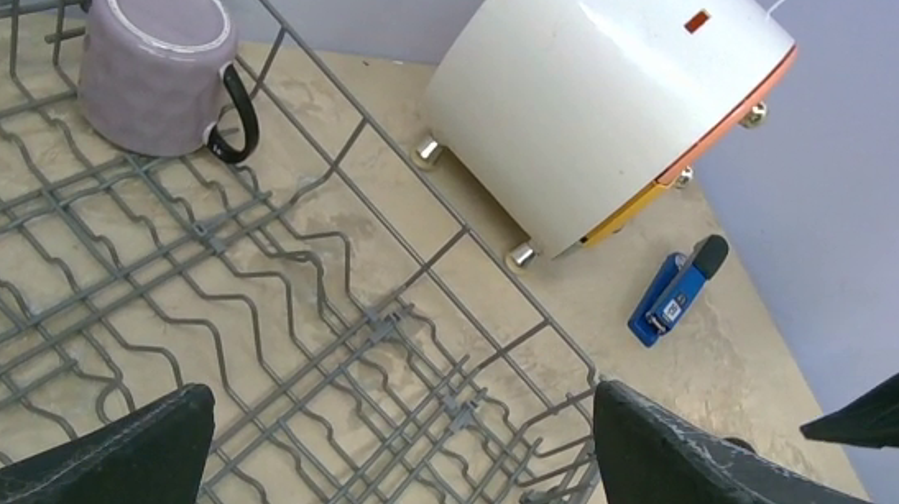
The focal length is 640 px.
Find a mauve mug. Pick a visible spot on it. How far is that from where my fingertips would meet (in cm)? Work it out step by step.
Where the fingertips would meet: pixel (401, 397), depth ≈ 14.8 cm
Mauve mug: pixel (156, 82), depth ≈ 37.5 cm
Ahead = object depth - fingertip depth = 37.5 - 14.8 = 22.7 cm
Right of the fingertips ≈ -15.7 cm
Down from the fingertips ≈ -14.7 cm
Total distance = √(ahead² + right² + down²) = √(22.7² + (-15.7)² + (-14.7)²) = 31.3 cm
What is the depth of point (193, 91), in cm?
38.9
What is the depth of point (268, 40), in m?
0.542
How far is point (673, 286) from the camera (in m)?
0.619
